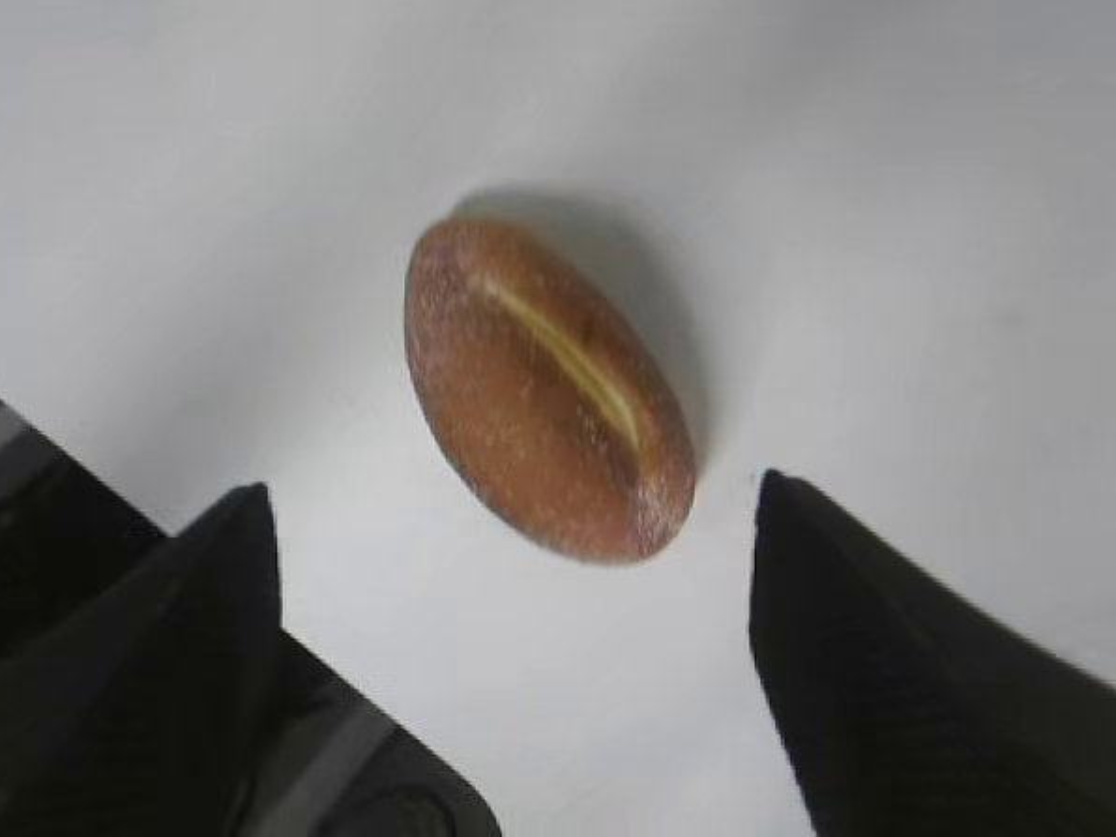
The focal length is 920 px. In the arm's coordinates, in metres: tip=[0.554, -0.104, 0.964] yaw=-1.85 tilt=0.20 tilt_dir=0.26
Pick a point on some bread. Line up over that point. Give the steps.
Bread: pixel (549, 390)
Spot straight below the gripper: (551, 335)
Error right in the picture ~ 0.000 m
Error up in the picture ~ -0.014 m
Picture right, in the arm's axes = (cos(yaw), sin(yaw)) = (cos(-1.85), sin(-1.85)) = (-0.276, -0.961)
Picture up, in the arm's axes = (-sin(yaw), cos(yaw)) = (0.961, -0.276)
Move = error right * picture right + error up * picture up = 0.000 * (-0.276, -0.961) + (-0.014) * (0.961, -0.276) = (-0.013, 0.004) m
New position = tip + move = (0.554, -0.104) + (-0.013, 0.004) = (0.541, -0.100) m
Distance to move = sqrt((-0.013)**2 + 0.004**2) = 0.014 m
Already lined up (within 0.02 m)? 0.014 < 0.02, so yes
